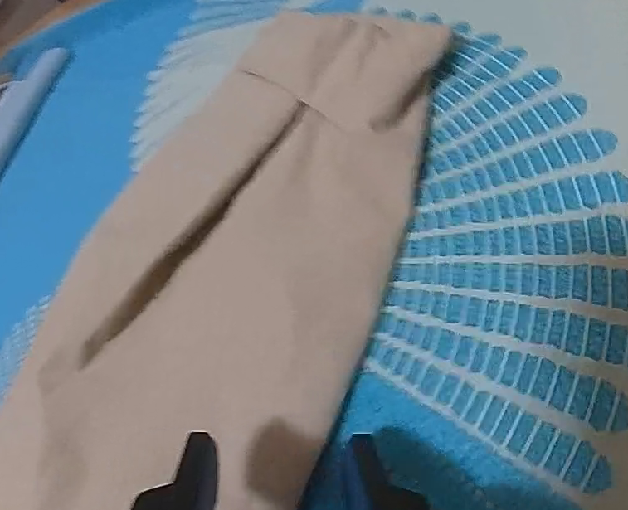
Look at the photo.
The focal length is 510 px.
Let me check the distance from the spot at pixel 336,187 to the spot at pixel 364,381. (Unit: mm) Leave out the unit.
59
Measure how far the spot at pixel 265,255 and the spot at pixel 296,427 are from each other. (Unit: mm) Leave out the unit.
56
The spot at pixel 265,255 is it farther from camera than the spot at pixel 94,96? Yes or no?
No.
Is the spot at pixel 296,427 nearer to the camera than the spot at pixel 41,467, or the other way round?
spot at pixel 296,427
